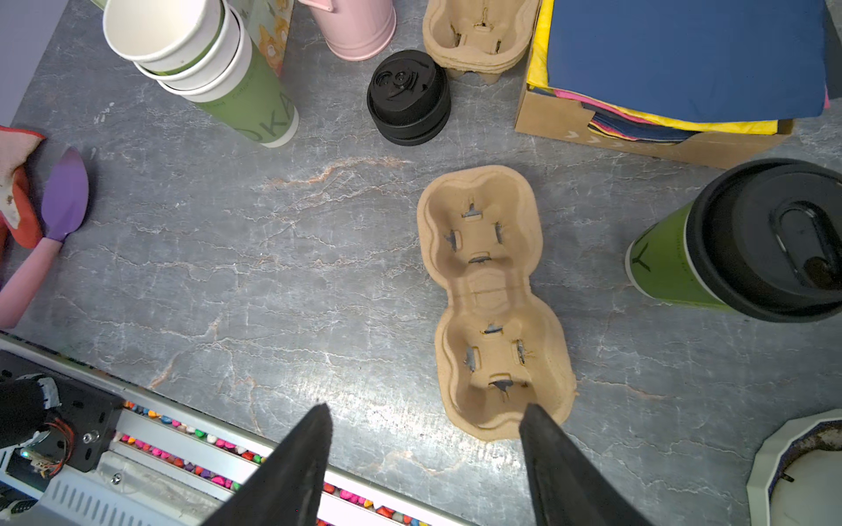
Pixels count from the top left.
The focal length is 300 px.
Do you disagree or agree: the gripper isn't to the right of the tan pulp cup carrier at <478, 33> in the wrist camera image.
Agree
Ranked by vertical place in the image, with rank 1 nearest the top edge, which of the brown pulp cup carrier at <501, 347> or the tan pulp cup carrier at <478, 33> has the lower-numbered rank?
The tan pulp cup carrier
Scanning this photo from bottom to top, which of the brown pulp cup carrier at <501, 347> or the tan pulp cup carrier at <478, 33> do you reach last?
The tan pulp cup carrier
